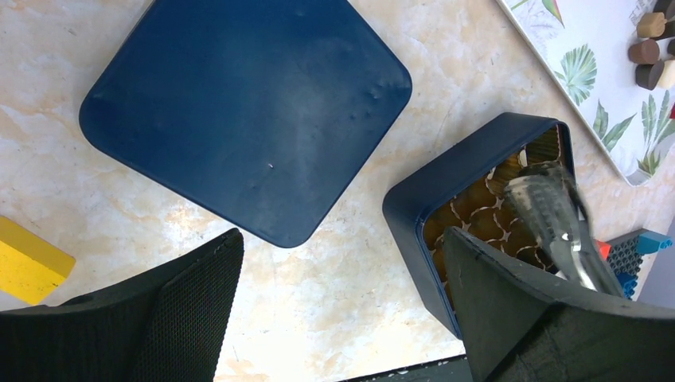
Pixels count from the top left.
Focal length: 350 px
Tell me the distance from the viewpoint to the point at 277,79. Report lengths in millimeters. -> 249
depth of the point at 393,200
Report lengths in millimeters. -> 319
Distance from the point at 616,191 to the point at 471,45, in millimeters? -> 364
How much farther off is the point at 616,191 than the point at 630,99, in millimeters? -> 68
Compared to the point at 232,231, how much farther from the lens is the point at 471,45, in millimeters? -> 178
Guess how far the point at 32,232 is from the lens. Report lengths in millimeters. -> 221
